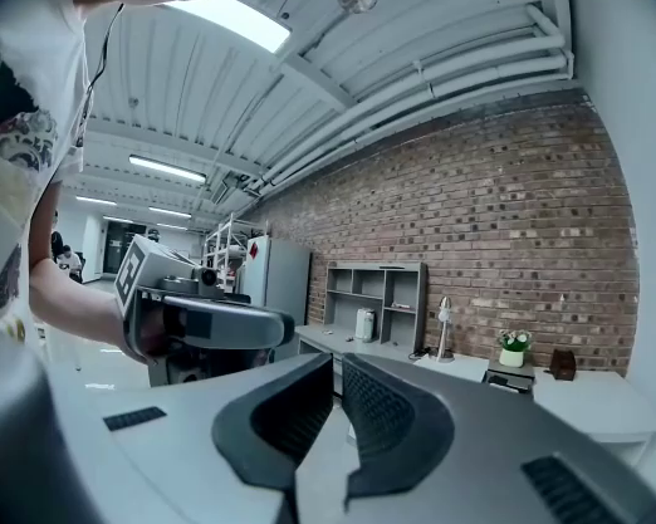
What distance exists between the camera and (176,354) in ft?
0.453

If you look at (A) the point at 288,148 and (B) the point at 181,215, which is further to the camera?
(B) the point at 181,215

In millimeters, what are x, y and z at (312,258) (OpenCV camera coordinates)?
(-185, -44, 2228)

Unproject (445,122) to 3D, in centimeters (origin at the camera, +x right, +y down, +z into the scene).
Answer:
(93.9, -113.3, 117.5)

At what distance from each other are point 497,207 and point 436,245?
47.1 cm

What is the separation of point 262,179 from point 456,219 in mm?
2602

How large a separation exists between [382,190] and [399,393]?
1.741m

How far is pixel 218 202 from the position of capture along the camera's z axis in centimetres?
389.8

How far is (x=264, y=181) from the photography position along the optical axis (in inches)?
106.63

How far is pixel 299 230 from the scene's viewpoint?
2.517m

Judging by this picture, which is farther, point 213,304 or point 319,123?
point 319,123

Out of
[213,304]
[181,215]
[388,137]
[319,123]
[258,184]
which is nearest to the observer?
[213,304]

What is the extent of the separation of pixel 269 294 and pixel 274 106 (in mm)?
2026

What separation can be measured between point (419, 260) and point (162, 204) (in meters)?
5.901

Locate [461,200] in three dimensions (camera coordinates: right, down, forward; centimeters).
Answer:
(90.6, -42.2, 109.3)

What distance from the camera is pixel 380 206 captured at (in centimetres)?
160.0

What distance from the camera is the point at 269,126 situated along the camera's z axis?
2.027 m

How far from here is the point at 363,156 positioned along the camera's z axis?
5.901ft

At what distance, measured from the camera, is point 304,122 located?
1.931 metres

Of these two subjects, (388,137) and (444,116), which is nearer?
(444,116)

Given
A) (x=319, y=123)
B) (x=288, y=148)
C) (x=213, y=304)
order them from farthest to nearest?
(x=288, y=148) → (x=319, y=123) → (x=213, y=304)

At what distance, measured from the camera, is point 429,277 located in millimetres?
1231

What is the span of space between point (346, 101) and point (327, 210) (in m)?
1.147
